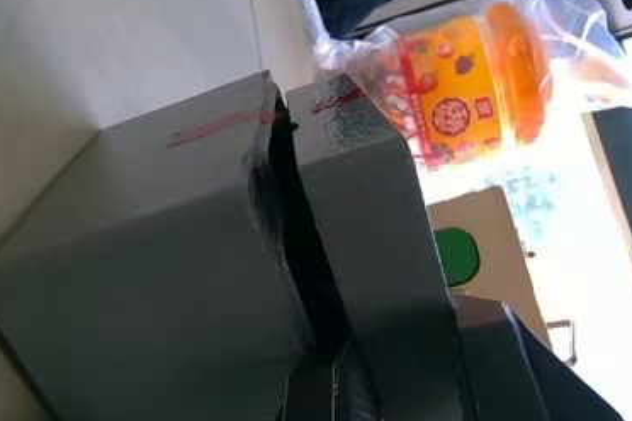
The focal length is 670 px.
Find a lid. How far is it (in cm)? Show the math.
Position in the image: (376, 303)
Endpoints: (350, 322), (447, 290)
Span in the image = √((447 - 350)² + (322 - 290)²) = 102 px
Actual span ≈ 1.4 cm
Depth = focal length × actual span / span in the image = 670 × 1.4 / 102 = 9.2 cm
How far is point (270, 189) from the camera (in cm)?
9.5
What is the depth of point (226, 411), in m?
0.10
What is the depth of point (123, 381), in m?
0.09
